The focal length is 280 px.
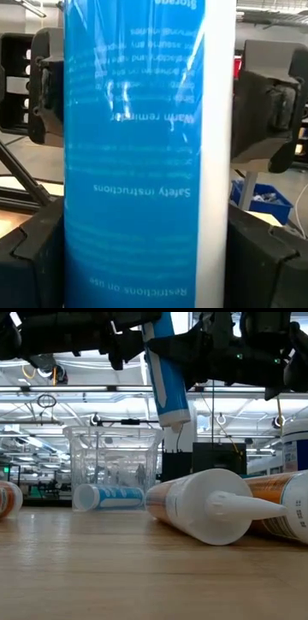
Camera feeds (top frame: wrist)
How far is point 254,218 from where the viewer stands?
8.5 centimetres

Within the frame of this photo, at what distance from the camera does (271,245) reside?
69 mm

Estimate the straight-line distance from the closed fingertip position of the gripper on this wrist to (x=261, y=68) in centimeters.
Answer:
7.5

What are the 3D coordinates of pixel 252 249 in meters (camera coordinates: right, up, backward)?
(0.024, -0.024, -0.073)

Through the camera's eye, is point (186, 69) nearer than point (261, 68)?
Yes

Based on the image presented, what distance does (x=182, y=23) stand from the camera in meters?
0.067

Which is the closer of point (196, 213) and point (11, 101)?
point (196, 213)

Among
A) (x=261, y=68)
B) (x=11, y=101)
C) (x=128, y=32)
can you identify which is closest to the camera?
(x=128, y=32)

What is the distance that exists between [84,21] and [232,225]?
0.221 ft

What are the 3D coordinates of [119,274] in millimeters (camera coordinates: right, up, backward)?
(-9, -30, -67)

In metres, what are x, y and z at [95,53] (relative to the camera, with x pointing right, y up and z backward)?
(-0.015, 0.025, -0.068)

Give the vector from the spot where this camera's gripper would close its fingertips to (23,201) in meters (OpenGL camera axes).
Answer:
(-0.277, -0.085, -0.457)

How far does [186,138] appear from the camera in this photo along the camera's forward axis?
6.8 cm

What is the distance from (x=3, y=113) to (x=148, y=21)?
0.120 meters

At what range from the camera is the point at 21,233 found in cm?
6.5

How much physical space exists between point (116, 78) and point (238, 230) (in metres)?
0.051

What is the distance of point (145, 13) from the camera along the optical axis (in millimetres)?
65

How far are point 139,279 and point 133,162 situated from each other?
2.9cm

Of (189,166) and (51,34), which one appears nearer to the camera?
(189,166)

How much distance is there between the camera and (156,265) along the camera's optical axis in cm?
6.7

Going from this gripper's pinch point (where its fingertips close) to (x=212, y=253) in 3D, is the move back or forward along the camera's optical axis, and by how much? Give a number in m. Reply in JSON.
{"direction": "back", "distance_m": 0.036}

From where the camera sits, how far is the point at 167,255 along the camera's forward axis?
68mm

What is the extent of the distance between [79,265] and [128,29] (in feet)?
0.201

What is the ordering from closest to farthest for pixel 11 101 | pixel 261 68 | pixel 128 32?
pixel 128 32 → pixel 261 68 → pixel 11 101

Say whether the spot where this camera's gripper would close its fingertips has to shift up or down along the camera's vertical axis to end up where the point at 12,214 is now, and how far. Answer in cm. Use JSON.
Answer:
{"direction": "down", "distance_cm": 10.7}

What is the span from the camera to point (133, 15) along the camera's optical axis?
6.5 centimetres

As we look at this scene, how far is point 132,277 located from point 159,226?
0.047 ft
